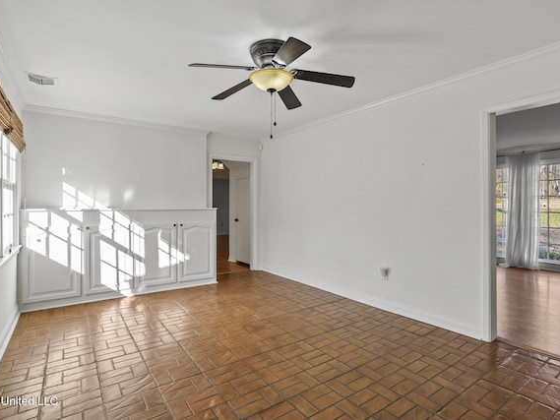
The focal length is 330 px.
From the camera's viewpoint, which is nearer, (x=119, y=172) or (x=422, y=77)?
(x=422, y=77)

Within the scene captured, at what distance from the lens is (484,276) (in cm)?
294

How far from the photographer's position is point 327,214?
4718mm

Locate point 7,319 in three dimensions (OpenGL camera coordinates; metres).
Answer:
(-2.57, -1.03, -3.13)

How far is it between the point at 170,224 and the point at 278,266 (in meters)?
2.01

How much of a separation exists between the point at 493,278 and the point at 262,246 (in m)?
3.96

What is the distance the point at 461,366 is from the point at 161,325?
9.16 feet

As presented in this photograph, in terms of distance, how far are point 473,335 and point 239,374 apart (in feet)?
7.18

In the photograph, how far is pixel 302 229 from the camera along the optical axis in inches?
205

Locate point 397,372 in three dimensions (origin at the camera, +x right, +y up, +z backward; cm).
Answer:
(88, -122, -243)

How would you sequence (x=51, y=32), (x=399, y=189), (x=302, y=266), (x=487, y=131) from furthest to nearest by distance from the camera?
(x=302, y=266) > (x=399, y=189) > (x=487, y=131) > (x=51, y=32)

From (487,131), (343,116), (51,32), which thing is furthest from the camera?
(343,116)

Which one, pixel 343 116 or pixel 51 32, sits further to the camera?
pixel 343 116

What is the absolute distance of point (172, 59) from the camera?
2792 mm

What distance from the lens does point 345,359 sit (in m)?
2.63

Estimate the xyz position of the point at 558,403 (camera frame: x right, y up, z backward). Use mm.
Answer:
(1769, -1231, -2035)

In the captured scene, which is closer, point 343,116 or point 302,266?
point 343,116

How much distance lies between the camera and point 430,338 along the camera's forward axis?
3015 mm

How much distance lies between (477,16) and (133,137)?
4419 mm

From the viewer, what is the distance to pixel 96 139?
4.60 metres

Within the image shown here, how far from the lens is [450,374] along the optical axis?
239cm

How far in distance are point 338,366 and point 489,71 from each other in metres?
2.87

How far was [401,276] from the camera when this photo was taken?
368 cm
